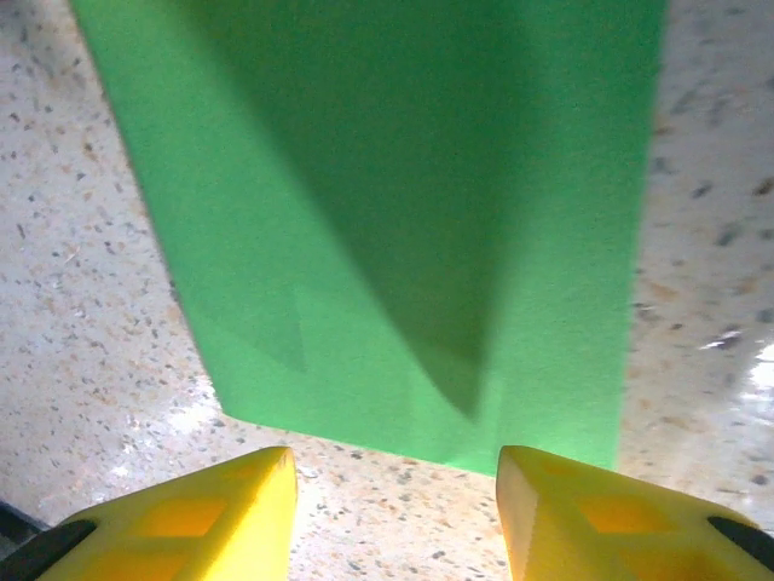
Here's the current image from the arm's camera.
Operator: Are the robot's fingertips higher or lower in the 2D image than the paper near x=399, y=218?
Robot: lower
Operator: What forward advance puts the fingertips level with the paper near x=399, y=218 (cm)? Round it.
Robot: 1 cm
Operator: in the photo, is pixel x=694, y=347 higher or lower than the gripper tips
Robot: higher
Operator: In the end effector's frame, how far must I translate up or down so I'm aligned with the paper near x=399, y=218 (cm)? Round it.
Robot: 5 cm up
